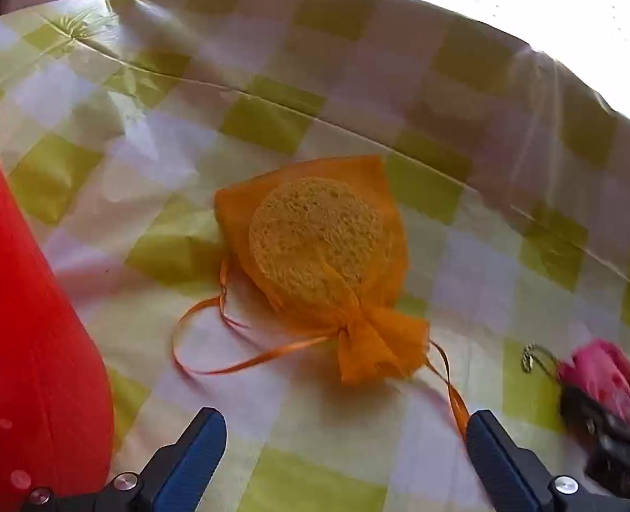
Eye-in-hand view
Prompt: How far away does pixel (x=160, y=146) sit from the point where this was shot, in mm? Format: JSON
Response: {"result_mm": 199}

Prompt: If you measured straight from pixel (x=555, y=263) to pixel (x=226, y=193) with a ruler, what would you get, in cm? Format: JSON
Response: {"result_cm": 22.6}

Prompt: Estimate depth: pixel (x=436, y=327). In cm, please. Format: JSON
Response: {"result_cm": 17.8}

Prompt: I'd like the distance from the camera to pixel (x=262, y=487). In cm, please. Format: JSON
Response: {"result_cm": 10.6}

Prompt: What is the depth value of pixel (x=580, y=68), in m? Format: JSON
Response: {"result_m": 0.197}

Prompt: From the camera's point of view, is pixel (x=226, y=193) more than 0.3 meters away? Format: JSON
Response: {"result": false}

